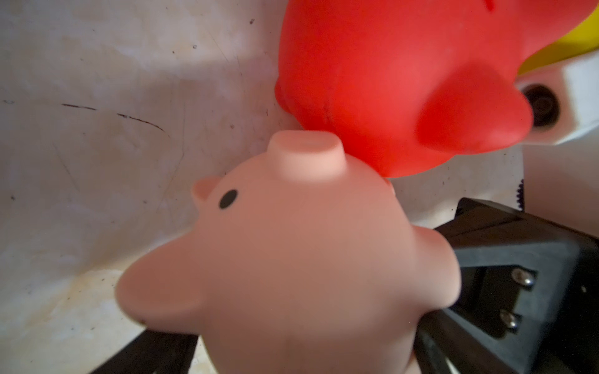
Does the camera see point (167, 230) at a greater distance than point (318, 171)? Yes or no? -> yes
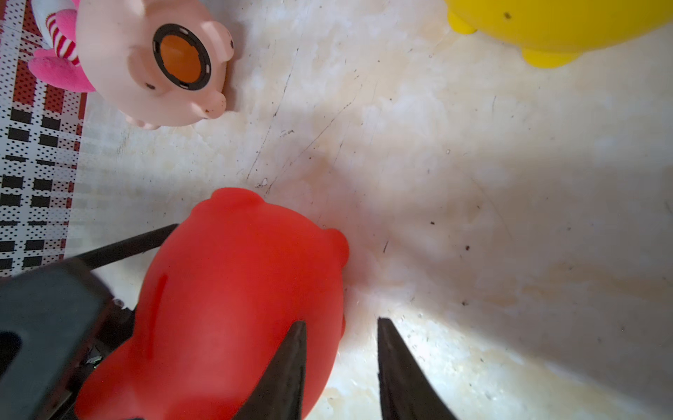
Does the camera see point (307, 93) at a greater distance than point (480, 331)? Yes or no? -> yes
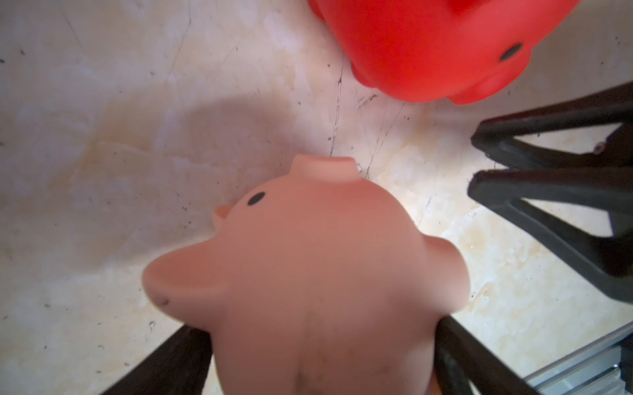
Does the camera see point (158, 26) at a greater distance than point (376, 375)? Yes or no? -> yes
